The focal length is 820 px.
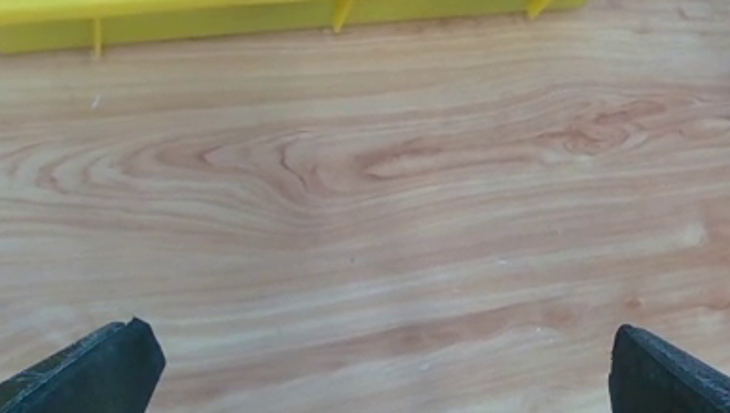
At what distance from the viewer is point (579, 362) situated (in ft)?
1.418

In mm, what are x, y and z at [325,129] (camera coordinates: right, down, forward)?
(-21, -40, 436)

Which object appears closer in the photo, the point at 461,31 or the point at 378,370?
the point at 378,370

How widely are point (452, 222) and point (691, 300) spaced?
15.2 centimetres

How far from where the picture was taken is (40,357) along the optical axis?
0.356m

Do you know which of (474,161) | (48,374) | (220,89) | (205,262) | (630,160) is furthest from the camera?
(630,160)

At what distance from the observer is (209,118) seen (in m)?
0.418

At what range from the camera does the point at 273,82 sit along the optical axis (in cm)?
43.6

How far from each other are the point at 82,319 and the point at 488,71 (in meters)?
0.262

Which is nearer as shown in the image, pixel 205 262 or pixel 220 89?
pixel 205 262

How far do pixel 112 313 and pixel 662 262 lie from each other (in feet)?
0.997

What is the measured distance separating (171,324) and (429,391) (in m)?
0.129

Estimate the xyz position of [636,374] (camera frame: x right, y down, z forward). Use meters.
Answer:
(0.044, 0.027, 0.132)

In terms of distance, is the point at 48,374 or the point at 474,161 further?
the point at 474,161

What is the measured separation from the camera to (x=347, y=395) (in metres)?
0.389

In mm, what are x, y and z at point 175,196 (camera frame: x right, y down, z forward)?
(-92, -5, 399)

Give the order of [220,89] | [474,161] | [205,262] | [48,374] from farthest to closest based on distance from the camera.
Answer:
[474,161], [220,89], [205,262], [48,374]

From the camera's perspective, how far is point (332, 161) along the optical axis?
430 mm

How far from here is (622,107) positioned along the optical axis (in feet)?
1.643

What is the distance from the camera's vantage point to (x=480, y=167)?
1.495 feet

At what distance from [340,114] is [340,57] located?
34 millimetres

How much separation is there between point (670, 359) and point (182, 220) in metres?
0.307

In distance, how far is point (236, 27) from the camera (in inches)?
16.82
